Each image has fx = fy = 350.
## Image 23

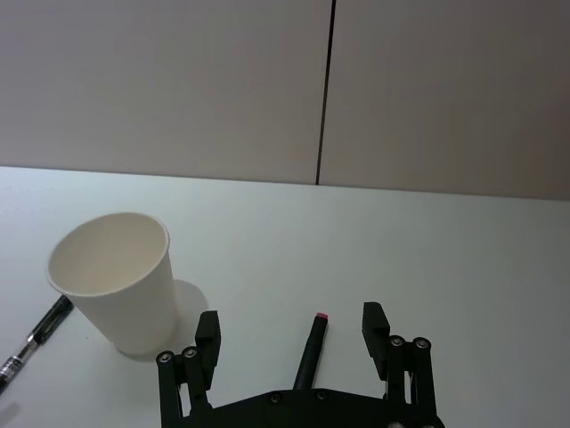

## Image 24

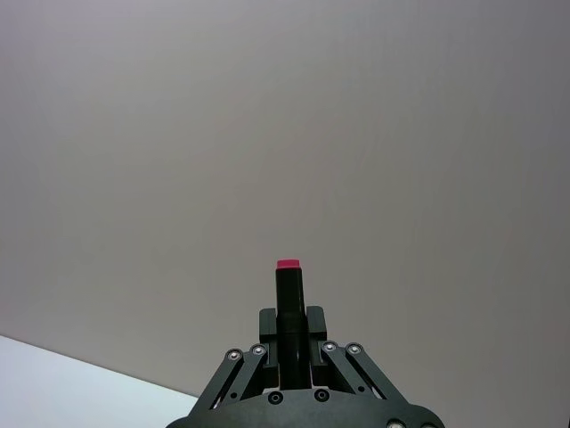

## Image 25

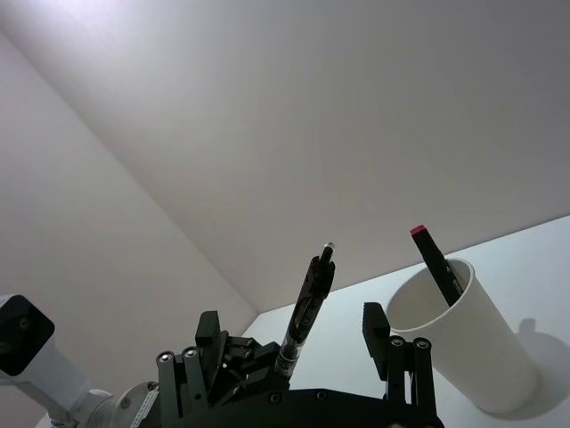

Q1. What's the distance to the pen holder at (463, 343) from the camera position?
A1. 269 mm

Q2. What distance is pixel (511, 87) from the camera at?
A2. 392 mm

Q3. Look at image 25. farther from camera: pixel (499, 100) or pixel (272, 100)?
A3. Pixel (272, 100)

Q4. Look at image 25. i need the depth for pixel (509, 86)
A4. 392 mm

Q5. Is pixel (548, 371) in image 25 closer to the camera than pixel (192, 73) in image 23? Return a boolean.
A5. True

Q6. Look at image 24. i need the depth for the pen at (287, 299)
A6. 152 mm

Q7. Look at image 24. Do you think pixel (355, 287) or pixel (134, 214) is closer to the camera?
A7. Pixel (355, 287)

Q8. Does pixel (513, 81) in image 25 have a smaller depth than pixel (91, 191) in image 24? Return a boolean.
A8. True

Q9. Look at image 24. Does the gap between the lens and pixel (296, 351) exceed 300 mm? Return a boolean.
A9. False

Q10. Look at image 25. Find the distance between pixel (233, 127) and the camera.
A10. 663 mm

